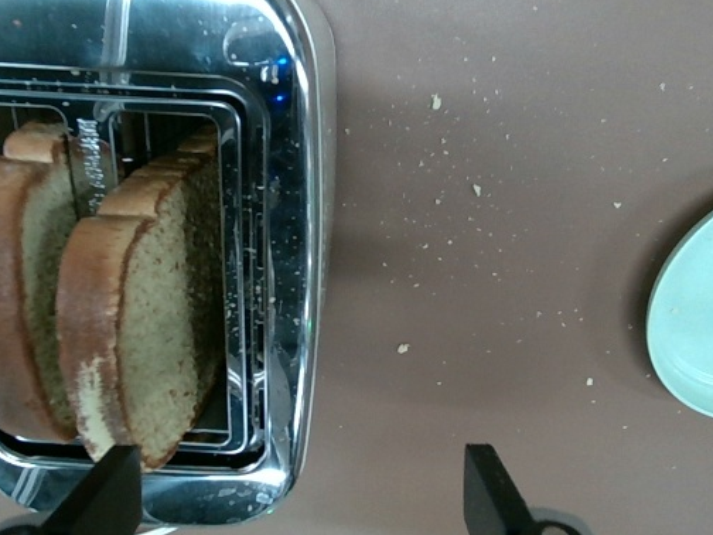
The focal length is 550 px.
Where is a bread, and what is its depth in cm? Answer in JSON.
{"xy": [140, 288], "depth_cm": 17.3}
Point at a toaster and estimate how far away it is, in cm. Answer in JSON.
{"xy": [140, 36], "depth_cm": 16.8}
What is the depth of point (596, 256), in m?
0.389
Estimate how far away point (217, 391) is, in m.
0.236
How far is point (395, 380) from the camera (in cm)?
43.3
